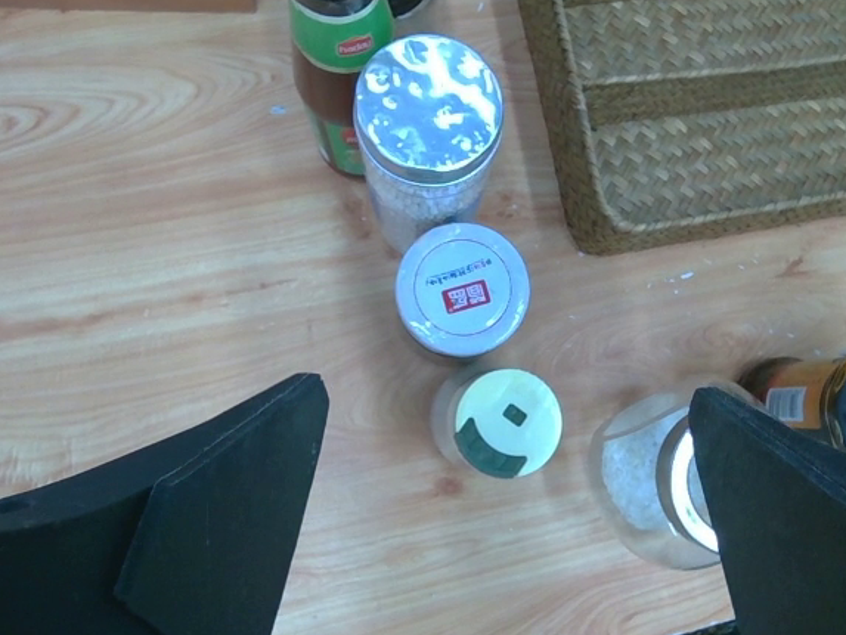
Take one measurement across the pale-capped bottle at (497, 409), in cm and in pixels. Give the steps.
True size: about 4.5 cm
Edge pixels: (488, 475), (503, 370)
Size in the image = sqrt((503 - 488)^2 + (475 - 370)^2) = 106 px
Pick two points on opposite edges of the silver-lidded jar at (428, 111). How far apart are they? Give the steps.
True size: about 8.4 cm
Edge pixels: (412, 34), (452, 222)
Size in the image = sqrt((452 - 412)^2 + (222 - 34)^2) = 192 px
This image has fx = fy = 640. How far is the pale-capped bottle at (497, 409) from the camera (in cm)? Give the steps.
Depth = focal length * true size / size in the image = 640 * 4.5 / 106 = 27.2 cm
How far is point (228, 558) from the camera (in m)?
0.101
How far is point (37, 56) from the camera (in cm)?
36.8
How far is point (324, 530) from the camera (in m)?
0.357
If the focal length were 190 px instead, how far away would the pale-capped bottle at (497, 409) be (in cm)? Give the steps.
Depth = focal length * true size / size in the image = 190 * 4.5 / 106 = 8.1 cm
